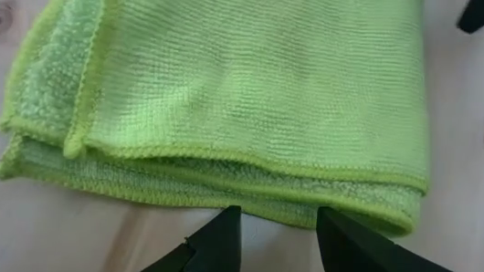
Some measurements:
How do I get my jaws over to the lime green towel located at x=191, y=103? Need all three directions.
The move is 3.0 cm to the left, 4.2 cm up and 0.3 cm back.

